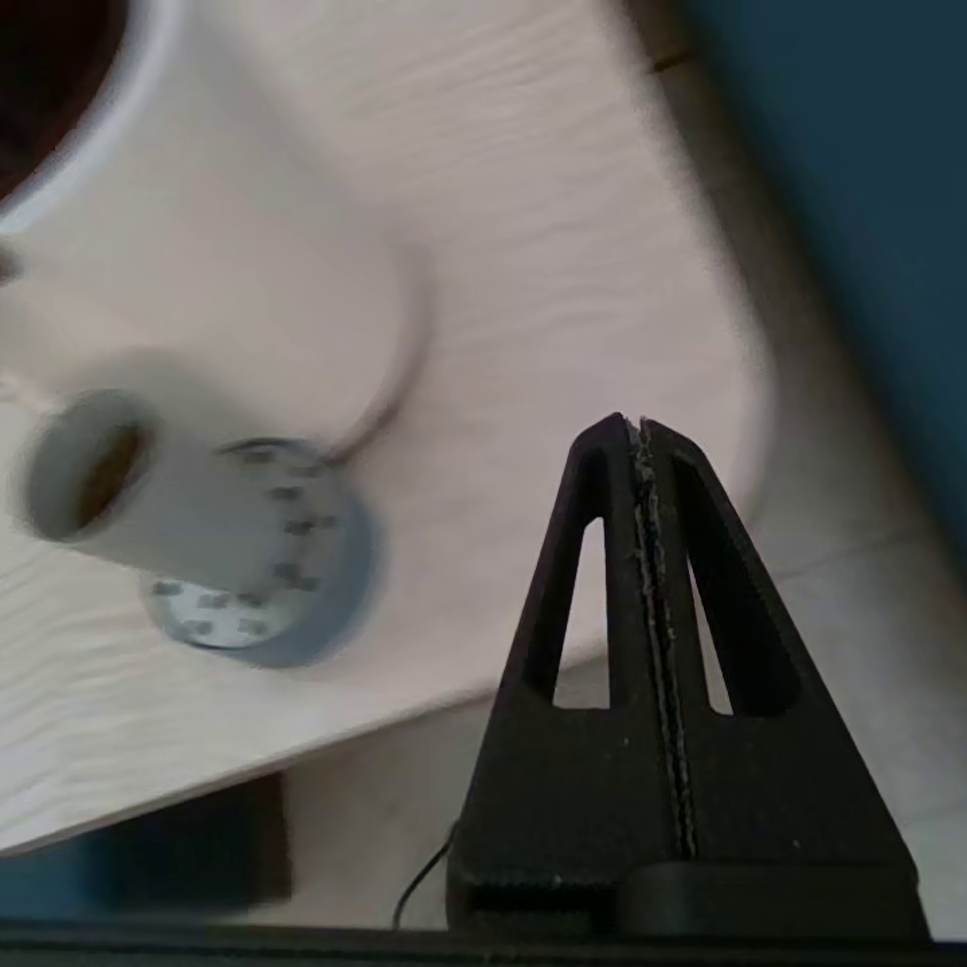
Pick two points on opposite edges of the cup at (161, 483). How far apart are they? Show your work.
Real size ≈ 6.6 cm
Endpoints: (136, 567), (178, 427)
Apparent size = √((178 - 136)² + (567 - 427)²) = 146 px
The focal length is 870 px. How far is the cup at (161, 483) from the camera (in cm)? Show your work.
Distance from the camera = focal length × real size / apparent size = 870 × 6.6 / 146 = 39.3 cm
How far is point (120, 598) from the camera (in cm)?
54.5
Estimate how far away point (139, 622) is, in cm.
53.3
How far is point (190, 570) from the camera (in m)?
0.414
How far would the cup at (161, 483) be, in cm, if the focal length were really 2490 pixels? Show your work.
Distance from the camera = focal length × real size / apparent size = 2490 × 6.6 / 146 = 112.6 cm
